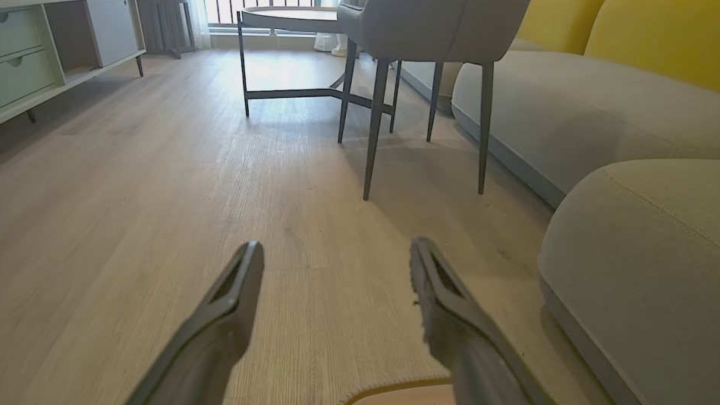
| the grey chair near <438, 2> vs the spot at <558, 200> closest | the grey chair near <438, 2> |
| depth of the round side table near <290, 17> | 54 inches |
| the spot at <480, 57> observed depth | 40 inches |
| the spot at <139, 290> range from camera | 31 inches |
| estimated depth of the spot at <429, 388> | 19 inches |
| depth to the spot at <144, 68> | 105 inches |
| camera depth of the spot at <290, 22> | 54 inches |
| the spot at <92, 352> distance from viewpoint | 25 inches |
